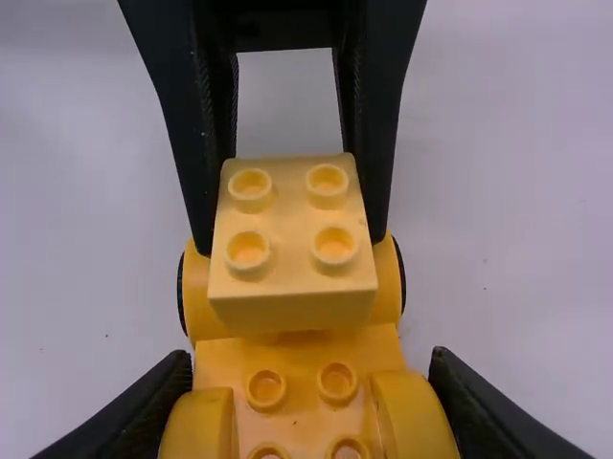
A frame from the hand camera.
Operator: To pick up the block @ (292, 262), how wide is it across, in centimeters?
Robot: Roughly 3.2 cm.
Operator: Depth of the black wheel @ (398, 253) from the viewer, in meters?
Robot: The black wheel @ (398, 253) sits about 0.107 m away.
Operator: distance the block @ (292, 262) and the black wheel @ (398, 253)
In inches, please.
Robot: My estimate is 1.7 in.
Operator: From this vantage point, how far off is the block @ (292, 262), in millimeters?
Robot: Roughly 76 mm.
